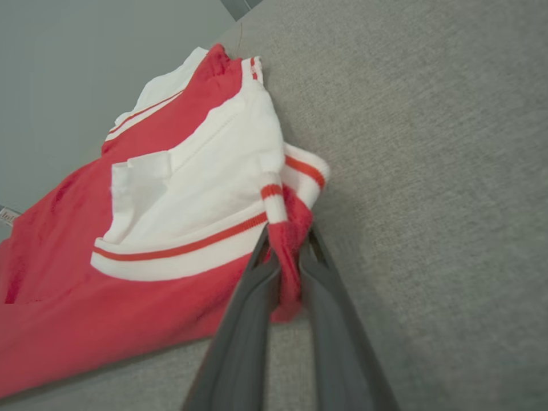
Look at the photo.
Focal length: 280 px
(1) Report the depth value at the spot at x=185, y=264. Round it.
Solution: 6 in.
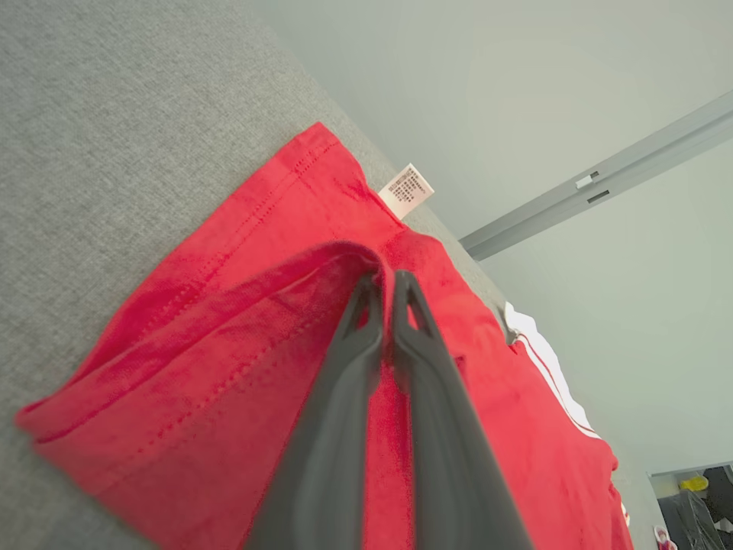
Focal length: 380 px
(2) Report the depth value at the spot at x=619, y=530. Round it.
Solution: 12 in.
